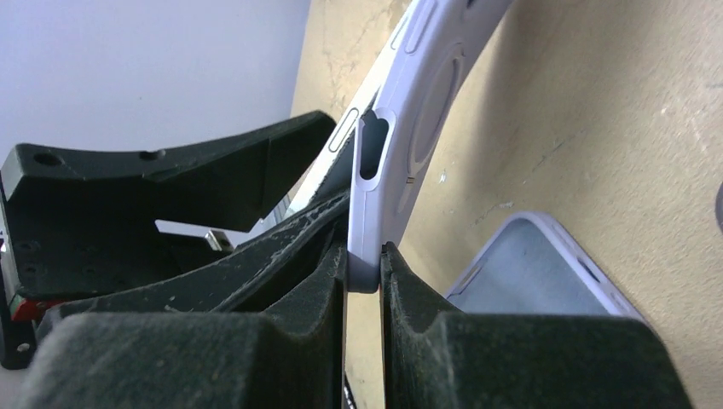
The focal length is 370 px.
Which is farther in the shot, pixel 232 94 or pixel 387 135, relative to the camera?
pixel 232 94

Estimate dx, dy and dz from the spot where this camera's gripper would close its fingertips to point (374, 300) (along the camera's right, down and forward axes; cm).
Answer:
(0.7, 5.8, 15.2)

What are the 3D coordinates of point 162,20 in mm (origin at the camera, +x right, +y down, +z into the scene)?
(-278, -257, 493)

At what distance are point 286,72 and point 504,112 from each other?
0.477 meters

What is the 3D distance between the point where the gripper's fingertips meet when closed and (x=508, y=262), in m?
0.070

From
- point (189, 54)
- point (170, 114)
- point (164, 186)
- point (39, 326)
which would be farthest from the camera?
point (170, 114)

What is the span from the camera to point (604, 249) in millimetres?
134

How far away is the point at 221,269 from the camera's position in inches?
4.55

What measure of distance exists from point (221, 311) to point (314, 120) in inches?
3.90

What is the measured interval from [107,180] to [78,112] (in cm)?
52.3

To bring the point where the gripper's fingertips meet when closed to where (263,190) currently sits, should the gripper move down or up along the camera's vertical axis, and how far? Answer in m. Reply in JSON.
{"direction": "up", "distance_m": 0.025}

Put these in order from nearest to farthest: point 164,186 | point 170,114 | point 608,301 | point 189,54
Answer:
1. point 608,301
2. point 164,186
3. point 189,54
4. point 170,114

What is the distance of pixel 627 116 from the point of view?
0.128 meters

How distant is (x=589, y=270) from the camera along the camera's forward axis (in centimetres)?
13.4

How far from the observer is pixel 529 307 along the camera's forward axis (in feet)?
0.521

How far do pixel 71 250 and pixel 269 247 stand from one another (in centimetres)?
6.5

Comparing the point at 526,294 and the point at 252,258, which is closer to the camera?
the point at 252,258

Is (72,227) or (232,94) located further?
(232,94)

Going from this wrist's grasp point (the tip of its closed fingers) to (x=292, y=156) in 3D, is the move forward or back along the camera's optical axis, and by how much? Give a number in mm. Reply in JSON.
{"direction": "forward", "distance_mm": 29}

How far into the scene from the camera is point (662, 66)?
0.390ft

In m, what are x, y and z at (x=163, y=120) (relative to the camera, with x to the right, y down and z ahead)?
(-0.318, -0.139, 0.569)

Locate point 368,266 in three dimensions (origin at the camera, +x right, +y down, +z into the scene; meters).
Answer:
(0.000, 0.019, 0.127)

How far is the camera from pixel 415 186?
151 mm

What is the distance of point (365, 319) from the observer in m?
0.315

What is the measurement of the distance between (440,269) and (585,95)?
4.75 inches

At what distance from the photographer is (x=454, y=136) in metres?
0.215

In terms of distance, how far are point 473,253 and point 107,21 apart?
1.818 feet
